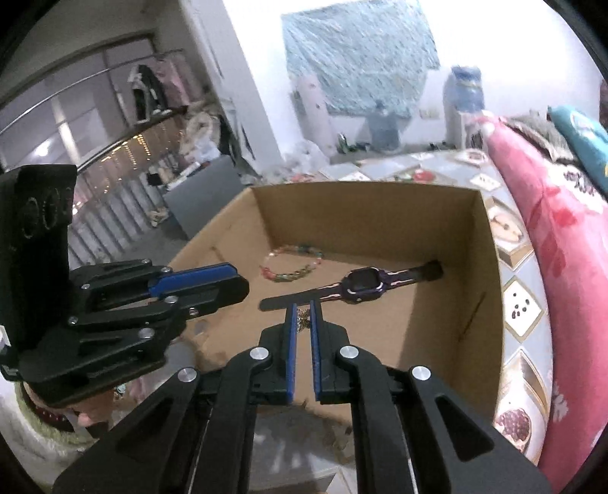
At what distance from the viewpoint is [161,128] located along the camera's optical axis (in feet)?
6.654

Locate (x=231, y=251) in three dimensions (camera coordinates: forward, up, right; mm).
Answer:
(307, -1, -94)

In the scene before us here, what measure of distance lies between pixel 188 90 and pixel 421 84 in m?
2.194

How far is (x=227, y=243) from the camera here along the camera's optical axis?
0.299 meters

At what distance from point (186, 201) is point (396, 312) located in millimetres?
1533

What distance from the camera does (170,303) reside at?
0.336 feet

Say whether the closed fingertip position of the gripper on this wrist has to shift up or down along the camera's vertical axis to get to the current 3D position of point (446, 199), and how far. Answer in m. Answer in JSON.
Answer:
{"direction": "up", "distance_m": 0.089}

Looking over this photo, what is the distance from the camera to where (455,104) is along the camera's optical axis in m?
1.327

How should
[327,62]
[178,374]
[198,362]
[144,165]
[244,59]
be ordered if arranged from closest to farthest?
1. [178,374]
2. [198,362]
3. [244,59]
4. [327,62]
5. [144,165]

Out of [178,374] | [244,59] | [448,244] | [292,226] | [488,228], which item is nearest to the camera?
[178,374]

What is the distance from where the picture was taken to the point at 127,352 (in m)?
0.067

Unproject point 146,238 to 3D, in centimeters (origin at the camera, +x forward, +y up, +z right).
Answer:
(192.5, 11.9, -151.8)

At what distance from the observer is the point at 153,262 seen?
59.39 inches

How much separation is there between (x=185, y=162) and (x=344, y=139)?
4.575 ft

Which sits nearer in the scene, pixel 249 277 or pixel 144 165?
pixel 249 277

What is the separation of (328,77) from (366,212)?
2.032 m

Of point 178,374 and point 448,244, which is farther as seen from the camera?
point 448,244

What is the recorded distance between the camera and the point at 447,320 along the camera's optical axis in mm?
205

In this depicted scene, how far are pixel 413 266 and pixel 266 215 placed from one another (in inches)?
8.74

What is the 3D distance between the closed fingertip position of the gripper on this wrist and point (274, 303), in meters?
0.172

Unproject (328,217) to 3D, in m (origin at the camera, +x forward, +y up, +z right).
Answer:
(0.298, 0.043, 0.035)

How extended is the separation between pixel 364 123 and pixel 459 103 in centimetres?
89.6

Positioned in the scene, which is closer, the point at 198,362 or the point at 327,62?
the point at 198,362

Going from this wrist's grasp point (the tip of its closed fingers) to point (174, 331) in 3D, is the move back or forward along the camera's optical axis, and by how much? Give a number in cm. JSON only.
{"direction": "back", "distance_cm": 3.2}

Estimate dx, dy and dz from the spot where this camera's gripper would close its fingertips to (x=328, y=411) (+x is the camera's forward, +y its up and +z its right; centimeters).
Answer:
(4.9, -11.2, 2.4)

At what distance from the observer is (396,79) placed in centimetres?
143.5

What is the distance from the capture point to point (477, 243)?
0.173m
